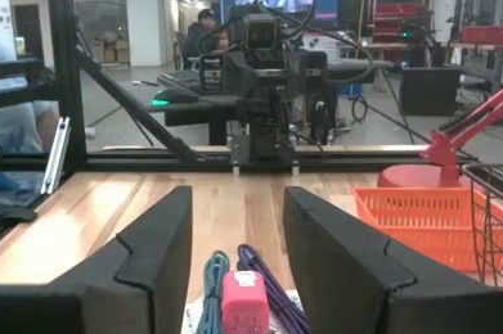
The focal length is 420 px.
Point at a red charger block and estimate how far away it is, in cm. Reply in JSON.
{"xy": [245, 307], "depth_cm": 30.8}
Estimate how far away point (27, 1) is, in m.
3.921
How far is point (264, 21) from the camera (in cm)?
60.7
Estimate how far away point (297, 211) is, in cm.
9.3
